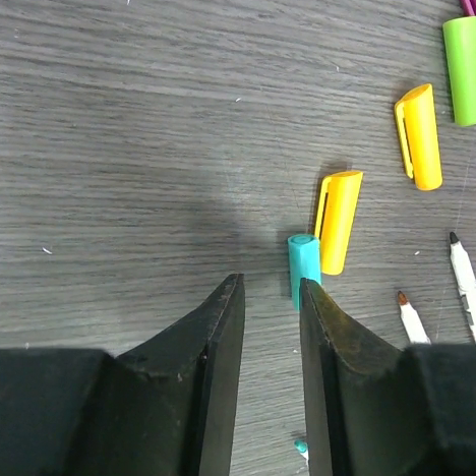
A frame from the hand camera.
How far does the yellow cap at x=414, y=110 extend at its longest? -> Roughly 4 centimeters.
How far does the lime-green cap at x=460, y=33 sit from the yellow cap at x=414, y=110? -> Roughly 3 centimeters.
